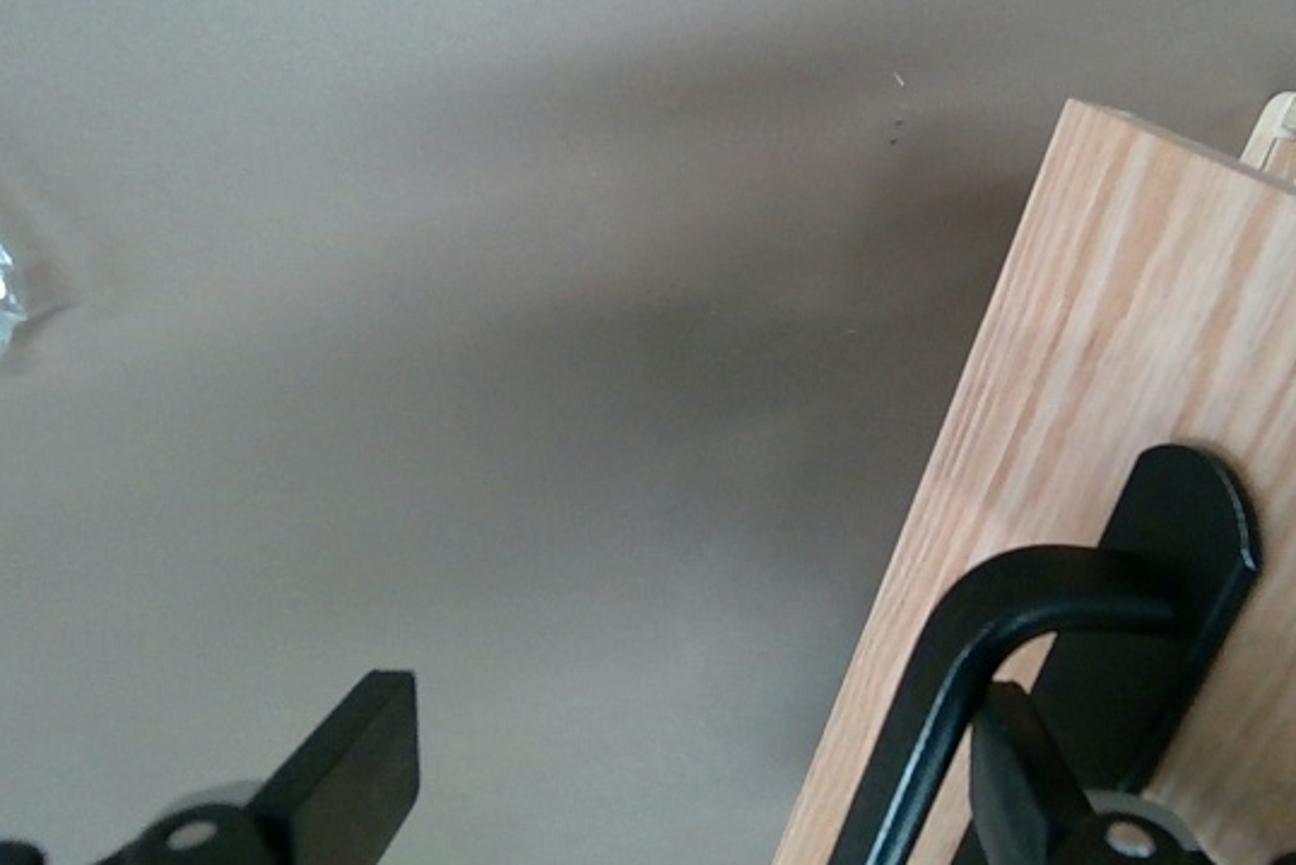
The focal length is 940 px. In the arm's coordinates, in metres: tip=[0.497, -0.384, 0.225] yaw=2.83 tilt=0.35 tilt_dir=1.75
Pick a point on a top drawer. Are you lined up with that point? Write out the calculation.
Top drawer: at (1229, 405)
Spot straight below the gripper: (618, 222)
Gap right in the image ≈ 0.083 m
Gap up in the image ≈ 0.048 m, ignoring height (the point only appears below the landing spot because of the viewpoint)
Image right, in the arm's axes = (cos(yaw), sin(yaw)) = (cos(2.83), sin(2.83)) = (-0.952, 0.307)
Image up, in the arm's axes = (-sin(yaw), cos(yaw)) = (-0.307, -0.952)
Move = gap right · image right + gap up · image up = 0.083 · (-0.952, 0.307) + 0.048 · (-0.307, -0.952) = (-0.094, -0.020) m
Goal = tip + move = (0.497, -0.384) + (-0.094, -0.020) = (0.403, -0.404) m
Distance to move = √((-0.094)² + (-0.020)²) = 0.096 m
Lined up (within 0.02 m)? 0.096 ≥ 0.02, so no
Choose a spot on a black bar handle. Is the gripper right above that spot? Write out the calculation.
Black bar handle: at (998, 656)
Spot straight below the gripper: (618, 222)
Gap right in the image ≈ 0.044 m
Gap up in the image ≈ 0.016 m, ignoring height (the point only appears below the landing spot because of the viewpoint)
Image right, in the arm's axes = (cos(yaw), sin(yaw)) = (cos(2.83), sin(2.83)) = (-0.952, 0.307)
Image up, in the arm's axes = (-sin(yaw), cos(yaw)) = (-0.307, -0.952)
Move = gap right · image right + gap up · image up = 0.044 · (-0.952, 0.307) + 0.016 · (-0.307, -0.952) = (-0.047, -0.002) m
Goal = tip + move = (0.497, -0.384) + (-0.047, -0.002) = (0.450, -0.386) m
Distance to move = √((-0.047)² + (-0.002)²) = 0.047 m
Lined up (within 0.02 m)? 0.047 ≥ 0.02, so no
